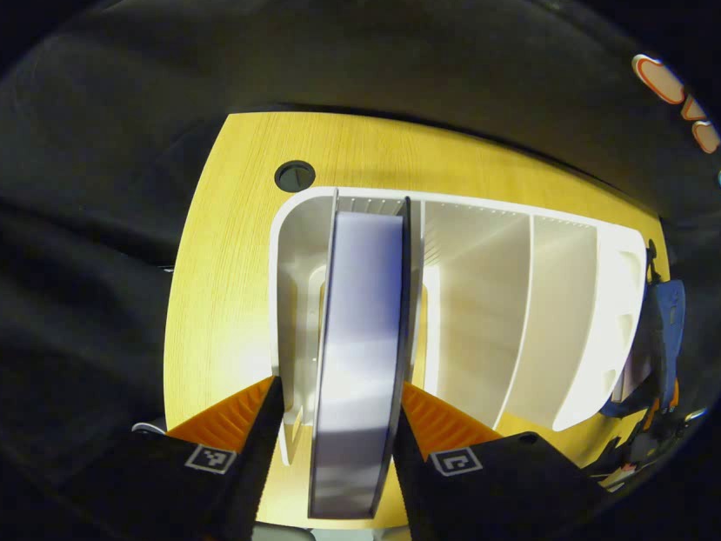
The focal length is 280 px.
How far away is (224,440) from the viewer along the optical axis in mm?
73

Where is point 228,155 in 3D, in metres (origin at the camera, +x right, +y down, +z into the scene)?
(-0.176, -0.180, 0.318)

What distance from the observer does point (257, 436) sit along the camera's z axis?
0.08 m

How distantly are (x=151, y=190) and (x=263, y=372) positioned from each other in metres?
0.34

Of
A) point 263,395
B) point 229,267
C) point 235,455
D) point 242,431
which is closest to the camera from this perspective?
point 235,455

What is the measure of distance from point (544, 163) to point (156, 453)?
60.6cm

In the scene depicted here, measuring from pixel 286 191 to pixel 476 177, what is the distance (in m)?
0.27

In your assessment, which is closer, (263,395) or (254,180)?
(263,395)

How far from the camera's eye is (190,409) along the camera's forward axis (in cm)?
27.5

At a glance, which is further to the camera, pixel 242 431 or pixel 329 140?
pixel 329 140

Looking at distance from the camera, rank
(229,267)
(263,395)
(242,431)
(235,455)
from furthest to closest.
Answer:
(229,267) > (263,395) > (242,431) > (235,455)

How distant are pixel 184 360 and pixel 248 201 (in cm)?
24.7

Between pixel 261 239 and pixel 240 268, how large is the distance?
47 millimetres

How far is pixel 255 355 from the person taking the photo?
0.30m

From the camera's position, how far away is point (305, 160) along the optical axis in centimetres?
33.3

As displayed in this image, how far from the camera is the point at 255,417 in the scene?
95mm

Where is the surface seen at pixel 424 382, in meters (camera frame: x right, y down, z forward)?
(0.086, 0.163, 0.327)

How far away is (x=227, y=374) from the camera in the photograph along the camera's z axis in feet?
0.96

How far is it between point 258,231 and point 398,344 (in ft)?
0.86

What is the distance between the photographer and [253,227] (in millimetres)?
320

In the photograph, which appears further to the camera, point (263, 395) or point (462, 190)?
point (462, 190)

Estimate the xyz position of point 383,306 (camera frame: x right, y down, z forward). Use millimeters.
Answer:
(10, 18, 122)

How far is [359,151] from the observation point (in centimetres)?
34.5
